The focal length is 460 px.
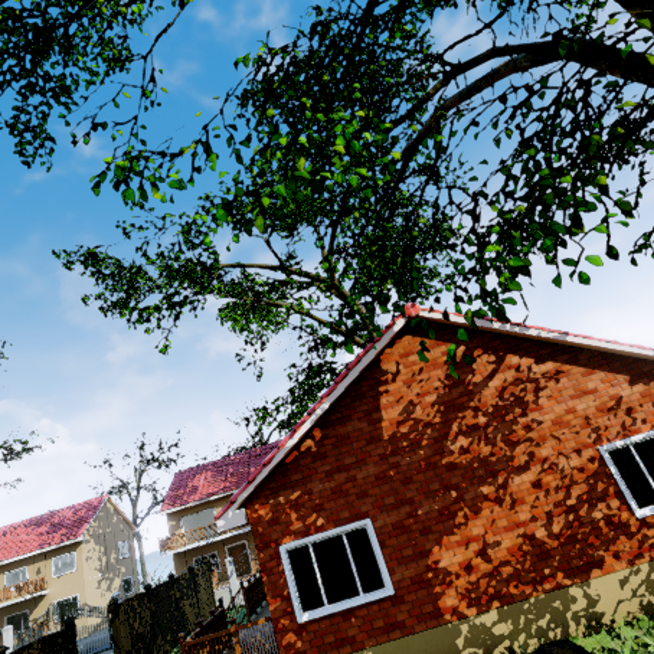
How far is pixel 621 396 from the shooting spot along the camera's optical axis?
1090cm

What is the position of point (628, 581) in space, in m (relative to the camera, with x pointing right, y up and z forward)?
(5.62, -4.77, 9.73)

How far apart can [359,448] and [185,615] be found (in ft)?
53.4

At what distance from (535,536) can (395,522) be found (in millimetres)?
2715

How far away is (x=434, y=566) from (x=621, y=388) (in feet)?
18.4

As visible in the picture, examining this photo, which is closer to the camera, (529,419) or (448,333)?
(529,419)

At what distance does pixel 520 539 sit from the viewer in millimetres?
9978

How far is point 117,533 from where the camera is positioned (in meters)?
42.2

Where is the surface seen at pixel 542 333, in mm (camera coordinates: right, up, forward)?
(4812, -109, 11111)

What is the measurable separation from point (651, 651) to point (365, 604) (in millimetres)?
4574

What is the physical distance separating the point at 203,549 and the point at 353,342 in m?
19.7

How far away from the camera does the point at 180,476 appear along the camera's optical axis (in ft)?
135

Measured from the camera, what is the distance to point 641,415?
35.3 feet

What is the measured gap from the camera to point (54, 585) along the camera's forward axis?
34.9m

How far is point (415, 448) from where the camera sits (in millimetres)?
10594

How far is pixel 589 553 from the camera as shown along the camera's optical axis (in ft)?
32.4

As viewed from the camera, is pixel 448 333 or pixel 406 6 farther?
pixel 406 6

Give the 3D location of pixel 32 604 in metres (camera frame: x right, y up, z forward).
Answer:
(-22.80, -21.34, 34.54)

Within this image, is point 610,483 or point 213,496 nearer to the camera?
point 610,483

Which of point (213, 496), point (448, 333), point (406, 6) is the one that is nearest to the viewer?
point (448, 333)

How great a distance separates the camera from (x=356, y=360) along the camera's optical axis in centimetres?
1099

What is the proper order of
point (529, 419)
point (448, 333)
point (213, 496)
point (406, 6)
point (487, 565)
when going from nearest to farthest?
point (487, 565) < point (529, 419) < point (448, 333) < point (406, 6) < point (213, 496)

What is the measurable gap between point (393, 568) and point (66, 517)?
3982cm
